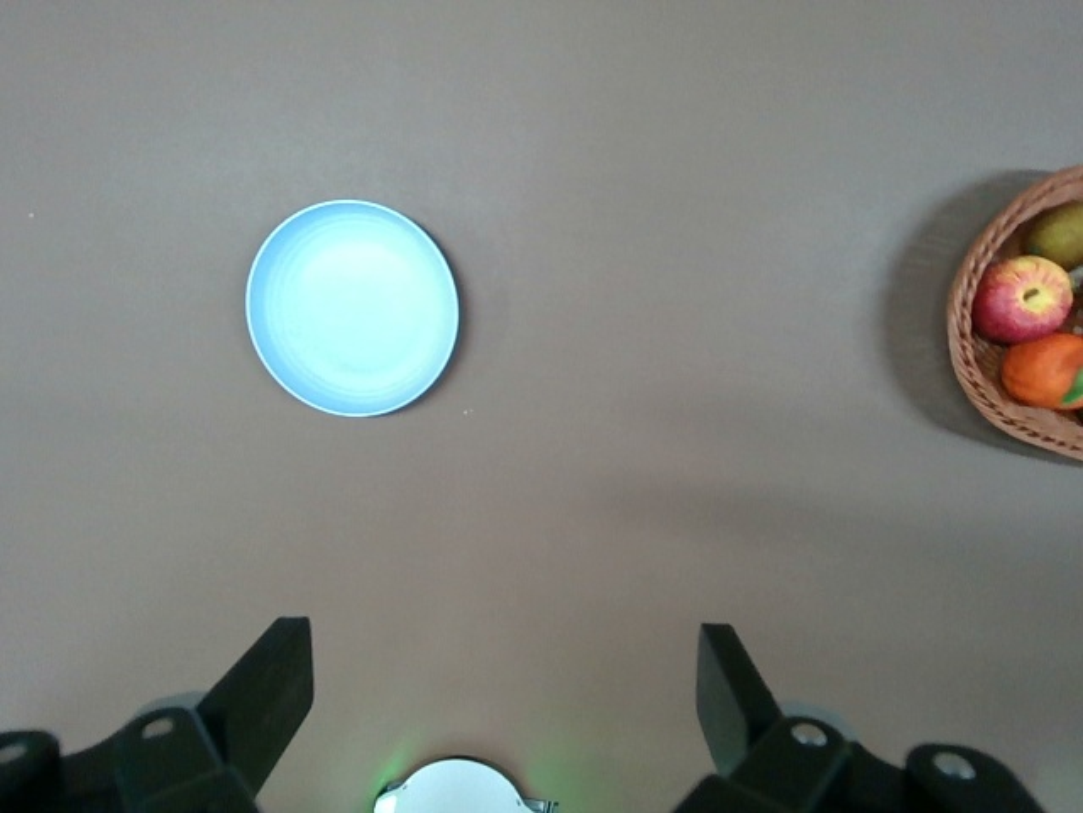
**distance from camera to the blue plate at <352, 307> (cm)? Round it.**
63

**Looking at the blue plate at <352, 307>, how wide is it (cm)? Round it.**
20

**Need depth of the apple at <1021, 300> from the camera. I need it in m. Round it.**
0.54

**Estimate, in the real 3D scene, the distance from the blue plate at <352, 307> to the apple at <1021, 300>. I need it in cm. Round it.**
59

